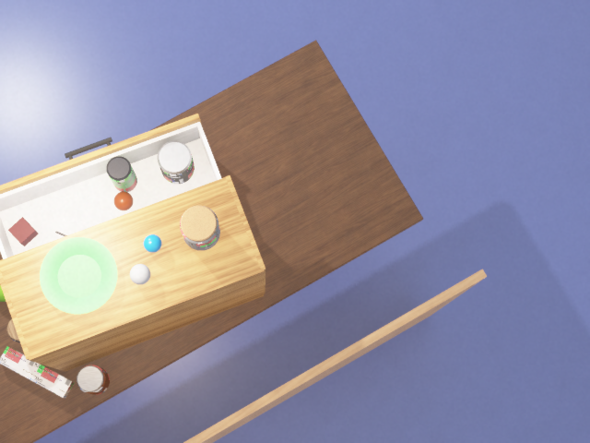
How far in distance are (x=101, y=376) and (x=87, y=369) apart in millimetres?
38

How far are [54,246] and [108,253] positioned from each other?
0.365ft

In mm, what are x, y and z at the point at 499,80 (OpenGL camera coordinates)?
(648, 446, -3763)

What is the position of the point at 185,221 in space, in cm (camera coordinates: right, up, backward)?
(-21.8, 0.1, -236.8)

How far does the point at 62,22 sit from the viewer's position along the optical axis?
3756mm

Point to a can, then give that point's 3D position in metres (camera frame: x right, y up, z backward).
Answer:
[175, 161], at (-0.256, 0.128, -2.543)

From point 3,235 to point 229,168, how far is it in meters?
0.643

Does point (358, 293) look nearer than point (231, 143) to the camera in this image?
No

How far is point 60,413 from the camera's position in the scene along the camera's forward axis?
2855 mm

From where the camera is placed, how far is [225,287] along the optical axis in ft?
8.167

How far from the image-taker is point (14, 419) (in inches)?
112.21

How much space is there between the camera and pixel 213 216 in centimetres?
237.1

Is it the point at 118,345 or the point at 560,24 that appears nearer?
the point at 118,345

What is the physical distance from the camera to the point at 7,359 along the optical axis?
283.5 cm

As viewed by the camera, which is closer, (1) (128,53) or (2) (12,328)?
(2) (12,328)

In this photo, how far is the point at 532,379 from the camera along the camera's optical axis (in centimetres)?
359.9

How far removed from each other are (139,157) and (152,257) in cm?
27.3

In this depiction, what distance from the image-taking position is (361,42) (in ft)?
12.376
